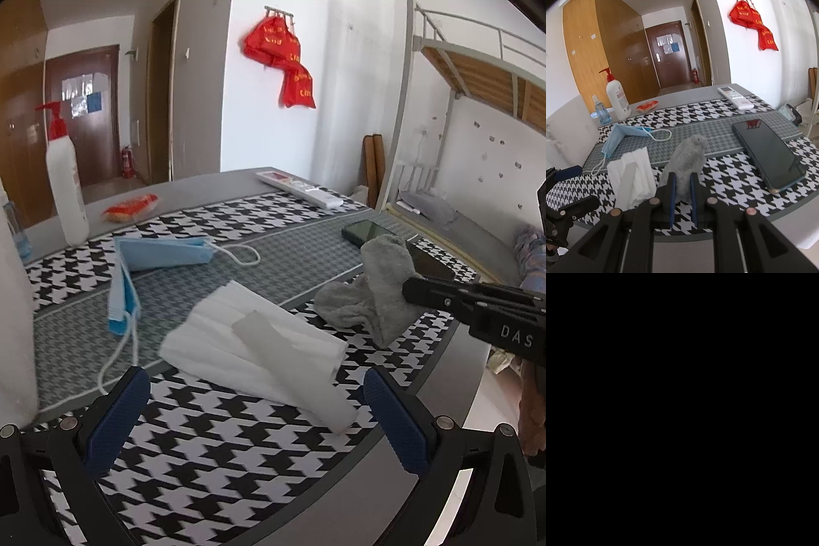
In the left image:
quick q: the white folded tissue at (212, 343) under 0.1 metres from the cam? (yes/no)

No.

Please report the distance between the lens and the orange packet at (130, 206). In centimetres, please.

Around 32.1 centimetres.

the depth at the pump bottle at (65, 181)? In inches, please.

Around 8.7 inches.

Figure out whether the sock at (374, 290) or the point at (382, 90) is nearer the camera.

The sock at (374, 290).

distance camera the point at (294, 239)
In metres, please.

Around 0.321 metres.

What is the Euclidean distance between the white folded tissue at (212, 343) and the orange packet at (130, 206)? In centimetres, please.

Around 26.2 centimetres.

